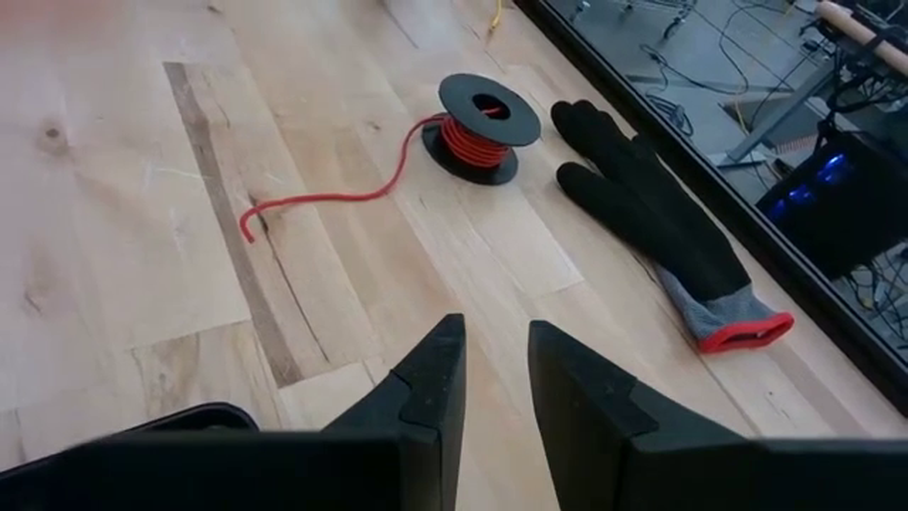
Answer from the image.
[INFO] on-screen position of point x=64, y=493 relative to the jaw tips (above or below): below
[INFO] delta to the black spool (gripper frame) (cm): left 0.1, up 5.0 and forward 20.4
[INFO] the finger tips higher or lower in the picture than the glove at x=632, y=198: lower
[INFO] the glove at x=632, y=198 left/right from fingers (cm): right 10.7
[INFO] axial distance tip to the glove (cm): 20.6
